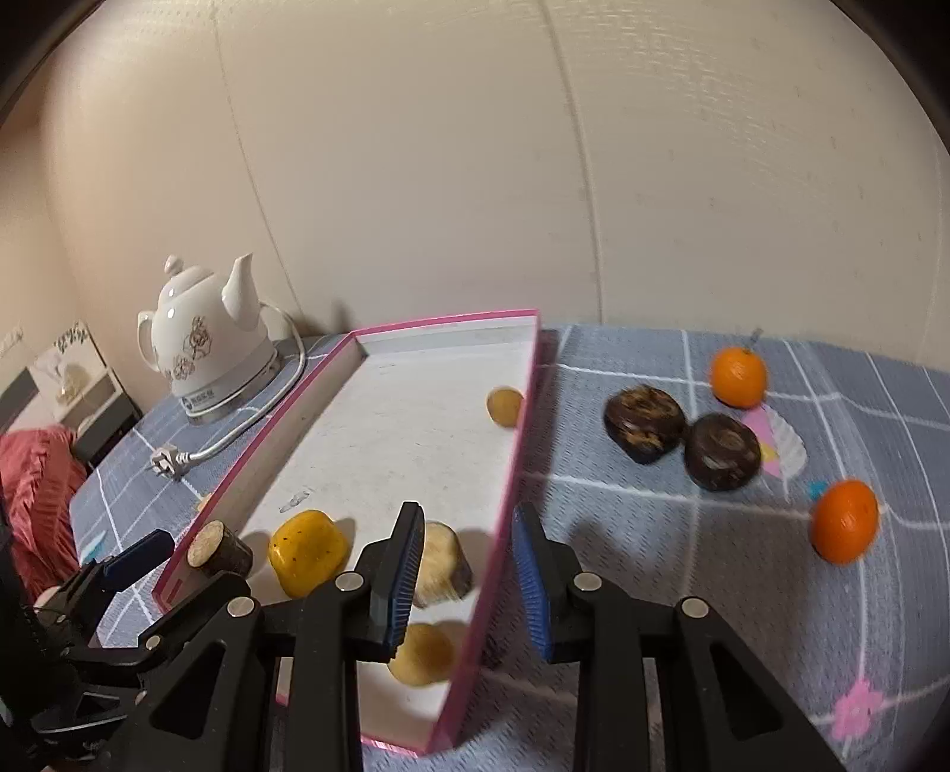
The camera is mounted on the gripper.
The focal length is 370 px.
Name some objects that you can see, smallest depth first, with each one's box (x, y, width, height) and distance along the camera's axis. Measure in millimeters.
1. cut root vegetable piece: [413, 521, 60, 87], 130 mm
2. dark brown mushroom: [684, 413, 77, 79], 144 mm
3. yellow bell pepper: [268, 510, 81, 88], 157 mm
4. dark brown mushroom: [604, 385, 82, 79], 172 mm
5. orange fruit: [710, 347, 58, 62], 176 mm
6. brown potato: [486, 387, 37, 41], 218 mm
7. white box with pink edge: [154, 310, 386, 445], 255 mm
8. white electric kettle: [137, 254, 169, 224], 307 mm

